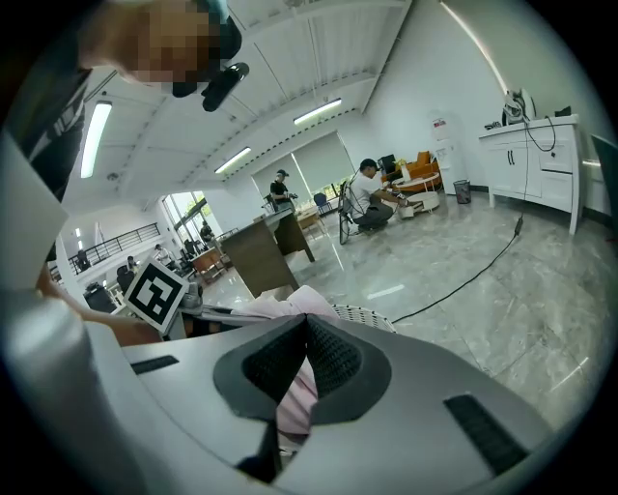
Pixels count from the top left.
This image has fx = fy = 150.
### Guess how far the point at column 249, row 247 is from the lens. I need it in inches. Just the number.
43.2

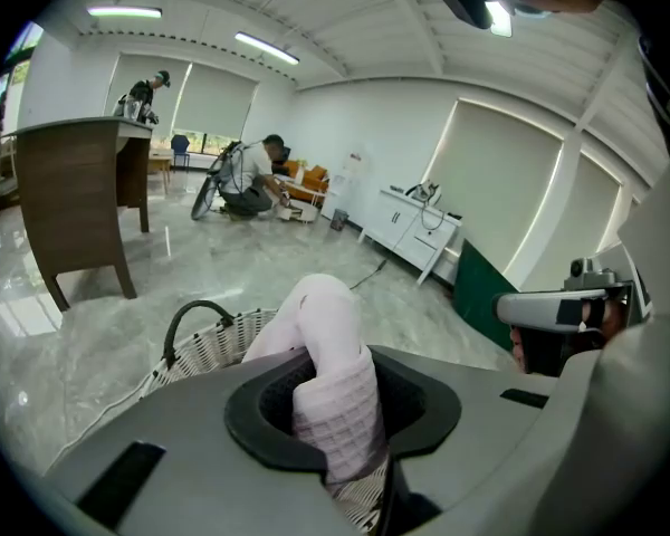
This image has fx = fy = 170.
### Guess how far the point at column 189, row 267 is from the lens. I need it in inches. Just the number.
33.6

